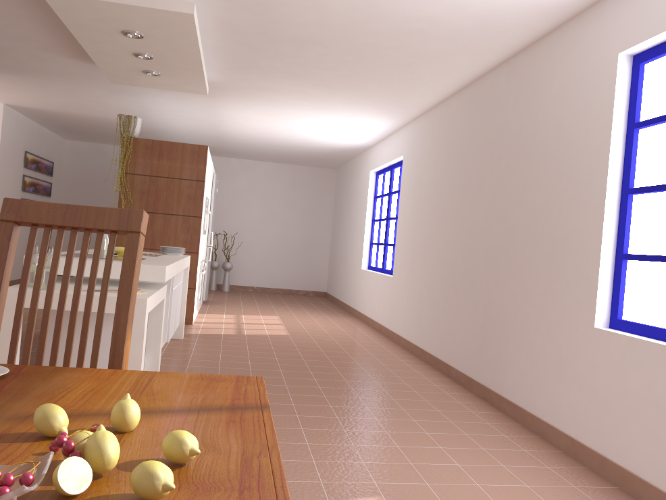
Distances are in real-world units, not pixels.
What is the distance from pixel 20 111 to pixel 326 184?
17.7ft

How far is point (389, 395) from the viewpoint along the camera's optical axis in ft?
13.8

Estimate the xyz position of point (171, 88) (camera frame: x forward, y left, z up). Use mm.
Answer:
(5663, 1524, 1524)

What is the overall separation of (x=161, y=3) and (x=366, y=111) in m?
3.20

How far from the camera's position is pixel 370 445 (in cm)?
311

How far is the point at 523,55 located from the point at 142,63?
117 inches

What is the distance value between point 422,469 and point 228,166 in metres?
9.22

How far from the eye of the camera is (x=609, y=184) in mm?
3119

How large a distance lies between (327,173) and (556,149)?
8.20 metres

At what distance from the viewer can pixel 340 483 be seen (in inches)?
102

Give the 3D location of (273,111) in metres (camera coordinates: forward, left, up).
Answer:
(6.93, 0.68, 1.60)

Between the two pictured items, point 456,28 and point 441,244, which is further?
point 441,244

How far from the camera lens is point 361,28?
4055 mm

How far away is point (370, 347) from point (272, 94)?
2782 mm

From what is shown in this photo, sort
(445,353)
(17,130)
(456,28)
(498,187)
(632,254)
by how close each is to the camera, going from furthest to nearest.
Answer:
(17,130), (445,353), (498,187), (456,28), (632,254)

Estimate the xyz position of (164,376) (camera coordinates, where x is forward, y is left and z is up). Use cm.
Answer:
(115, 32, -24)

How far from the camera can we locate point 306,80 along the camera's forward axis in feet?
17.9

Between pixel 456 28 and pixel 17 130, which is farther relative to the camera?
pixel 17 130

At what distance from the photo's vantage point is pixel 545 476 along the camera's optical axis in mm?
2875

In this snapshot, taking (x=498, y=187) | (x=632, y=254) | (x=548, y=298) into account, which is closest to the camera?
(x=632, y=254)

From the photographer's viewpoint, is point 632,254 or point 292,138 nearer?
point 632,254

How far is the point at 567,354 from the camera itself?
335 cm

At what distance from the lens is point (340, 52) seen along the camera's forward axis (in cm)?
459
